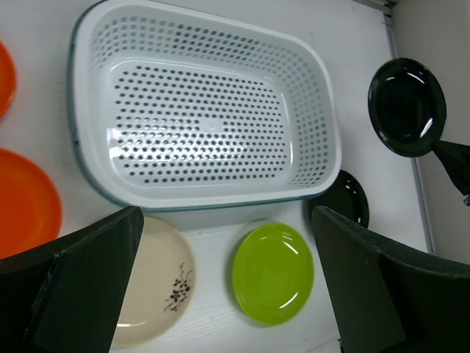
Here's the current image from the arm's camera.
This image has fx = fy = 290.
Given the black plate located at (x=345, y=198) and the white perforated bin located at (x=200, y=109), the object closer to the gripper's fingertips is the white perforated bin.
Left/right direction to push the orange plate located at (x=30, y=200) to the white perforated bin located at (x=200, y=109): right.
The answer for where the black plate located at (x=345, y=198) is vertically in the image relative to the lime green plate located at (x=273, y=265) is up.
Measured against the lime green plate located at (x=273, y=265), the white perforated bin located at (x=200, y=109) falls to the left in the image.
In distance from the camera, the black plate located at (x=345, y=198) compared with the orange plate located at (x=30, y=200) is farther.
